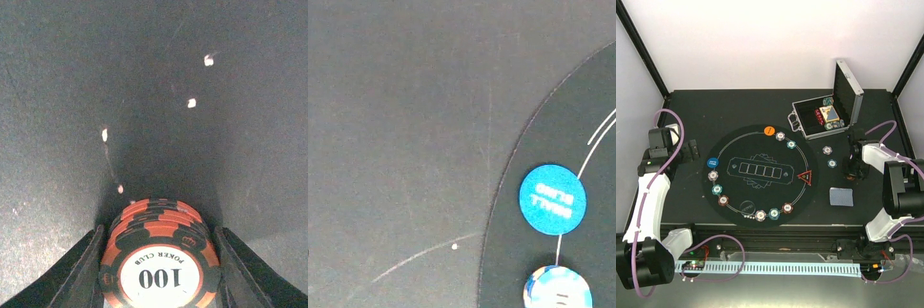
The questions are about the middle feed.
[request] displacement to the white chip at (558, 298), fingertip origin, gripper axes
I need it in mm.
[reply] right by 50 / down by 138 / forward by 86
[request] Current distance from fingertips to the blue disc at (552, 198), in mm? Number only.
[reply] 176
